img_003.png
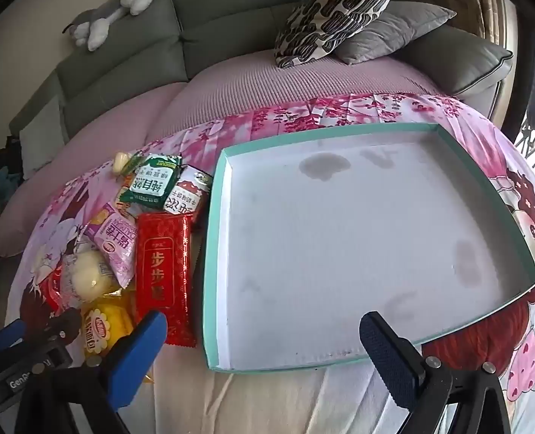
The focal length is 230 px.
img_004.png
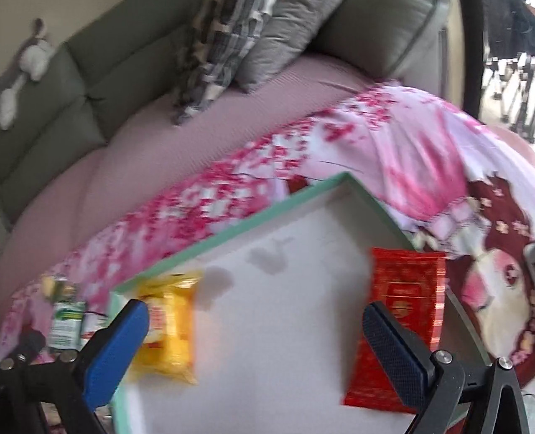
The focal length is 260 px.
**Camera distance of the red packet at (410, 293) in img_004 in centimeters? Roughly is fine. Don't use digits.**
Fifteen centimetres.

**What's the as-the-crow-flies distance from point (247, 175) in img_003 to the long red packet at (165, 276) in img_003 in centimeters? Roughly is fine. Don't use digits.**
Fifteen centimetres.

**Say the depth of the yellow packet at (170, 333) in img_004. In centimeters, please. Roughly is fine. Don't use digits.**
Nineteen centimetres.

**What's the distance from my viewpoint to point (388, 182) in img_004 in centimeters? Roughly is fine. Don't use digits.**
Twenty-five centimetres.

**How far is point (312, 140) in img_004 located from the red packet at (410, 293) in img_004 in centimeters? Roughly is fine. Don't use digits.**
Twenty-five centimetres.

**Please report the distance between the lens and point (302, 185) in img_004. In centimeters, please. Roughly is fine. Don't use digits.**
Thirty centimetres.

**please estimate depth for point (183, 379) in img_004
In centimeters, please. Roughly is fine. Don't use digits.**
Eighteen centimetres.

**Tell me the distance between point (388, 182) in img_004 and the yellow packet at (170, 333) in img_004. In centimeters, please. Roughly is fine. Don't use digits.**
Twenty-six centimetres.

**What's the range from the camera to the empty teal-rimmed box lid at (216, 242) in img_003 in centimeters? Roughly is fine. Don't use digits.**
Twenty centimetres.

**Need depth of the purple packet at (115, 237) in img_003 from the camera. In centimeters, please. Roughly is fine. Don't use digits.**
Nineteen centimetres.

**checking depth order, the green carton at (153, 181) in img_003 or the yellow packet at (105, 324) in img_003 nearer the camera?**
The yellow packet.

